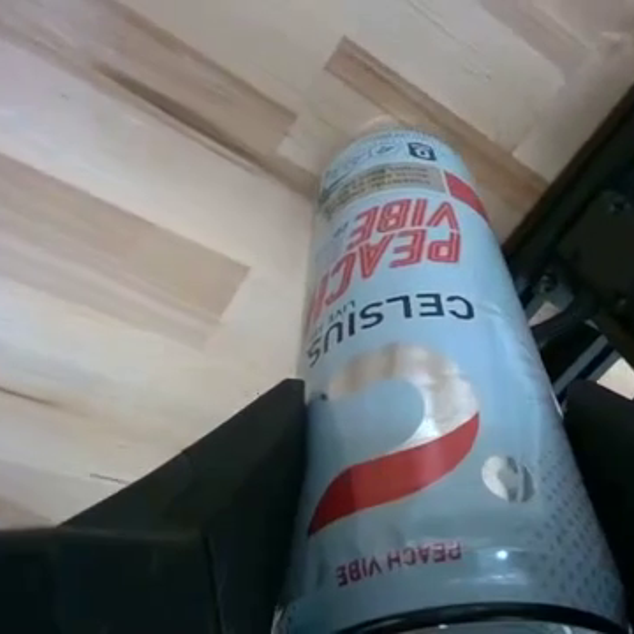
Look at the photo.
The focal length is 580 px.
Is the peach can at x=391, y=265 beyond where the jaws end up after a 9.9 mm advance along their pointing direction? yes
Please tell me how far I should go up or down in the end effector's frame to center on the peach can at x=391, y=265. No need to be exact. 2 cm up
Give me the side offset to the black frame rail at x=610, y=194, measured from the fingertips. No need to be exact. 6 cm to the right
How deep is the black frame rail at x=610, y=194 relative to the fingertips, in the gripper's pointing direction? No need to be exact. ~10 cm
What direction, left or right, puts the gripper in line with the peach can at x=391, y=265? left
